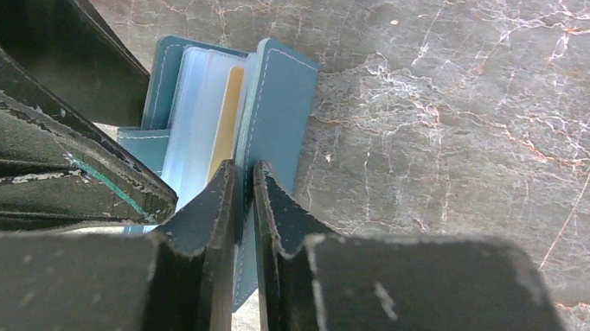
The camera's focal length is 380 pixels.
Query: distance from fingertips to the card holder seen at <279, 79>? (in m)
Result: The card holder seen at <279, 79> is 0.037 m away.
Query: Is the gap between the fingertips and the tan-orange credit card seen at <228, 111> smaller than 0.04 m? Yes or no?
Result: Yes
